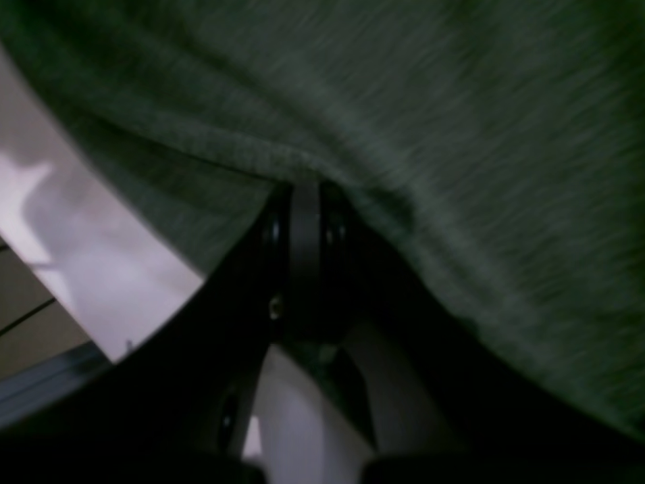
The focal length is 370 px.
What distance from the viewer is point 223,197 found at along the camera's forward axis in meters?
0.130

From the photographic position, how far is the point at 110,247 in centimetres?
15.2

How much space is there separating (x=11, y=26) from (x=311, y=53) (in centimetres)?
13.2

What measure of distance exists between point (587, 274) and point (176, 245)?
0.435 feet

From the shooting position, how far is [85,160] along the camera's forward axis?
0.485ft

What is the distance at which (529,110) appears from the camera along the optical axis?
0.098m

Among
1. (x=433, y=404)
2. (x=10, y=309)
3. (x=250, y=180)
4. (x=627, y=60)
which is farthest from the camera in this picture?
(x=10, y=309)

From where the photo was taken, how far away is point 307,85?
115mm

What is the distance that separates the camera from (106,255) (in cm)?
15.4

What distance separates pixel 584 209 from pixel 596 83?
1.23 inches

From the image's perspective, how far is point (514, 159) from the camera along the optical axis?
10.1 centimetres

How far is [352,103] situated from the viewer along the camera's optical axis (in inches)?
4.41

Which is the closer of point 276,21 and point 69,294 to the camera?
point 276,21

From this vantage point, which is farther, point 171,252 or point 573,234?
point 171,252

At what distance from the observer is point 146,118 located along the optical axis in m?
0.133

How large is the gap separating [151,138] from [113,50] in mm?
37

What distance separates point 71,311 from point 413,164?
0.533ft

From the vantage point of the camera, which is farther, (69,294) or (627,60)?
(69,294)

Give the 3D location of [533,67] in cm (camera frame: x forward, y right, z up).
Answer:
(9.6, 5.4, 4.5)

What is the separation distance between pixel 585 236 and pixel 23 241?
0.220 meters

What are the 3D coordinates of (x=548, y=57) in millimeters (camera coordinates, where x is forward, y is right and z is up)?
(95, 57, 47)

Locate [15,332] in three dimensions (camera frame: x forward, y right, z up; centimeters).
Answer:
(128.4, -110.0, -32.5)

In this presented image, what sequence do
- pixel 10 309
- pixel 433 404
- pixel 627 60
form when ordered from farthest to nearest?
pixel 10 309, pixel 627 60, pixel 433 404
